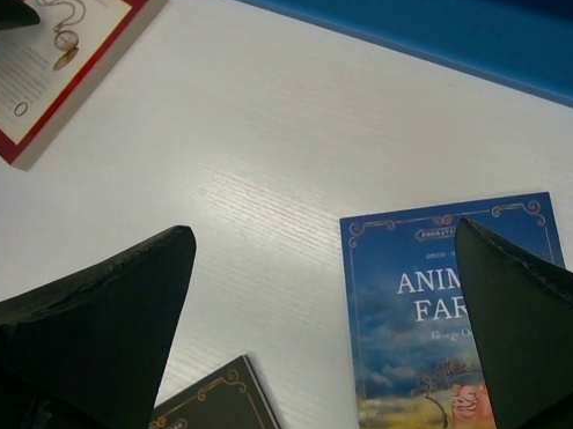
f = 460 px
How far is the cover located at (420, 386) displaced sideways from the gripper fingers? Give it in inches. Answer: Right 2.2 inches
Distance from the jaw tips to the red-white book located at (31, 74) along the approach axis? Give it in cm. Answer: 24.9 centimeters
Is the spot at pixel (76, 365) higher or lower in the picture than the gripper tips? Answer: Lower
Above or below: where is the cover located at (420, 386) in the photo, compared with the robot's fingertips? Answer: Below
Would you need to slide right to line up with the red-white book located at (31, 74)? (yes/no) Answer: No
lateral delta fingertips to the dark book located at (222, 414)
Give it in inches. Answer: Left 2.8 inches
